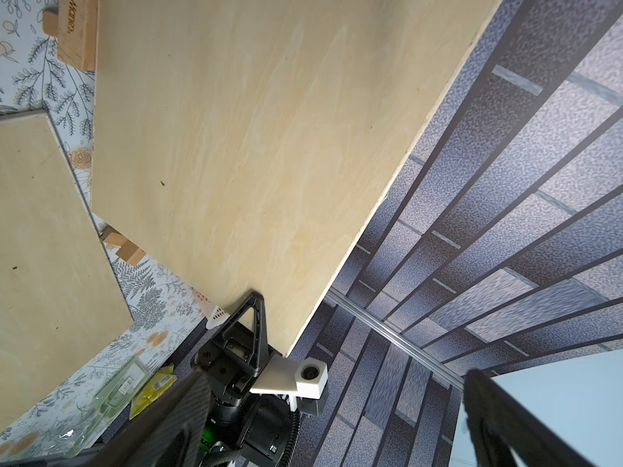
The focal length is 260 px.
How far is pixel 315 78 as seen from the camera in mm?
189

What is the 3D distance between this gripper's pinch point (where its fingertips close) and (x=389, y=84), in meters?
0.164

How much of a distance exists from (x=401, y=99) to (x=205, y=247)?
9.51 inches

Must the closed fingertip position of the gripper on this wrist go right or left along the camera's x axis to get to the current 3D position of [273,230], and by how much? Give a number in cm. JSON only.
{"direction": "left", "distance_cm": 4.3}

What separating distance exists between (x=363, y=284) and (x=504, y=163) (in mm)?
609

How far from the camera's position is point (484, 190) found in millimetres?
470

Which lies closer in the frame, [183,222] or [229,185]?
[229,185]

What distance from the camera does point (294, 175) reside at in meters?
0.222

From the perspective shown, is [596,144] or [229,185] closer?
[229,185]

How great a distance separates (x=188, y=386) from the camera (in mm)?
87

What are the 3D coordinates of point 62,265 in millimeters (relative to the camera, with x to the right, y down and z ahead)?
(-349, 43, 403)

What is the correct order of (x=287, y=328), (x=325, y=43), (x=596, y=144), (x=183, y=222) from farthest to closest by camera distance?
(x=596, y=144)
(x=183, y=222)
(x=287, y=328)
(x=325, y=43)

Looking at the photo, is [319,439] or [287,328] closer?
[287,328]

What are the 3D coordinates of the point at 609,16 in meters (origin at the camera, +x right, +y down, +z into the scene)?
(0.322, -0.220, 0.255)

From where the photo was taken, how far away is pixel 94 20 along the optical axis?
25.2cm

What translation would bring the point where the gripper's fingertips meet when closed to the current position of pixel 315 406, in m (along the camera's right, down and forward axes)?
(-0.002, 0.126, 0.191)

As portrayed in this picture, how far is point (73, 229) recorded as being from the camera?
391mm

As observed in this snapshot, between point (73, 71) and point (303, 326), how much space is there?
1.160 ft

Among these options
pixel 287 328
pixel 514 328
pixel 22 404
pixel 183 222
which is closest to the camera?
pixel 287 328

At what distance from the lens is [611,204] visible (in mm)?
367

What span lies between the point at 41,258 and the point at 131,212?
142mm

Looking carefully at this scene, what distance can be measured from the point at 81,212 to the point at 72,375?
33.6 centimetres

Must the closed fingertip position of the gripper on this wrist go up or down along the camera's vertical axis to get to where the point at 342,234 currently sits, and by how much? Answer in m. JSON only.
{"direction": "up", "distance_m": 0.050}

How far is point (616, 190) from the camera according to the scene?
352 mm

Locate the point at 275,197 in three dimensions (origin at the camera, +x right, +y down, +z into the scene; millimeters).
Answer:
(-31, -30, 238)

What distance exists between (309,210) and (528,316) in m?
0.687

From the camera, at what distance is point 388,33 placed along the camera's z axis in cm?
15.7
